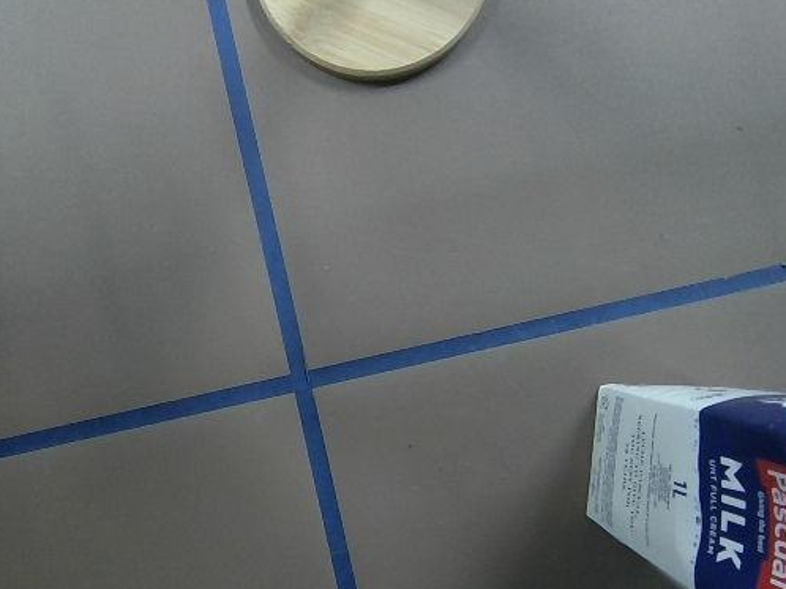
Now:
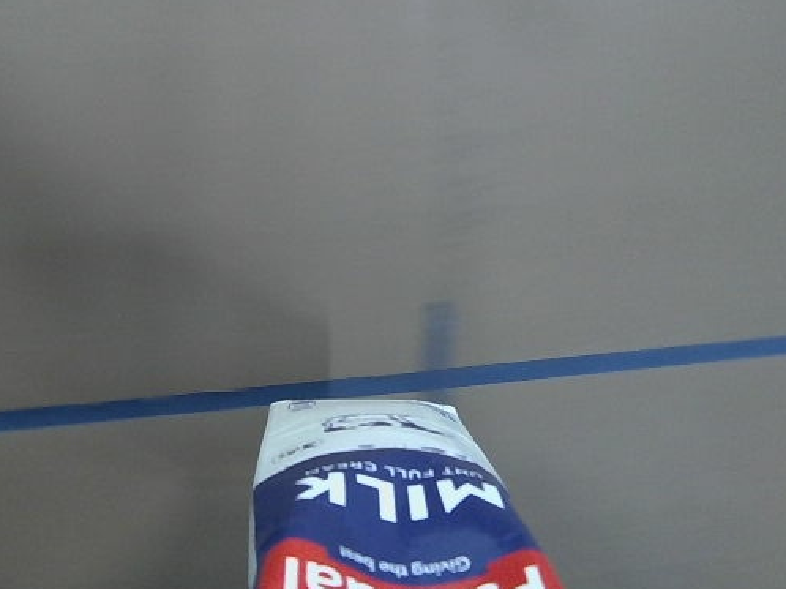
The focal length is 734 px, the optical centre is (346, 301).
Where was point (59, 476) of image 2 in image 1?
[641, 362]
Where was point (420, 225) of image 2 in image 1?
out of view
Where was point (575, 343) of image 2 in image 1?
out of view
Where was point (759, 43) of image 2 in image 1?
out of view
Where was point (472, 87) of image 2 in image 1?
out of view
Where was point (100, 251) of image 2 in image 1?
[655, 172]
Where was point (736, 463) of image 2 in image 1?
out of view
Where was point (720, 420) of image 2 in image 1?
out of view
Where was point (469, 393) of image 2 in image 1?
out of view
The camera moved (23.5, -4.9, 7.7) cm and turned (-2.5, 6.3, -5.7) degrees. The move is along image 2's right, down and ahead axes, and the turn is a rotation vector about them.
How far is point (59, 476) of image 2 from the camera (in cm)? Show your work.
Match in image 1: (641, 362)
Lens distortion: small
With the camera's turn undone = (641, 362) rotated by (2.5, -6.3, 5.7) degrees = (545, 352)
Parallax in x = 545 − 59 = 486 px
Pixels from centre = 545 − 346 = 199 px
Depth = (focal length × move right − pixels from centre × move ahead) ÷ parallax = (734 × 23.5 − 199 × 7.7) ÷ 486 = (17249 − 1532.3) ÷ 486 = 15716.7 ÷ 486 = 32.3 cm
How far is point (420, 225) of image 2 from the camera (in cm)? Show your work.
Match in image 1: out of view, so can't triangulate
Estimated depth ≈ 34.1 cm
